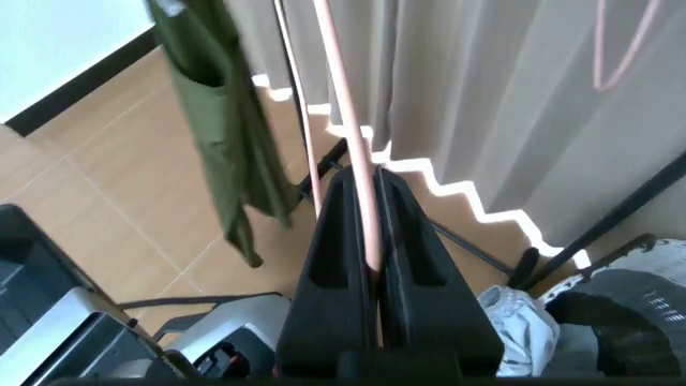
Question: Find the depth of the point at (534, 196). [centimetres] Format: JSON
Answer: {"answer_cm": 101.5}

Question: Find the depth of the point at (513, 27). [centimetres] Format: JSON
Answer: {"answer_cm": 66.8}

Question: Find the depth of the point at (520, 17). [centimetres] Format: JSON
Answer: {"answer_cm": 64.9}

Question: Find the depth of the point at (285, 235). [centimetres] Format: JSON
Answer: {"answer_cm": 113.5}

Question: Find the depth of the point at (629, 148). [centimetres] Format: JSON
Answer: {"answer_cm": 73.7}

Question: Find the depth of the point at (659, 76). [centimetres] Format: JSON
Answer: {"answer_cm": 60.3}

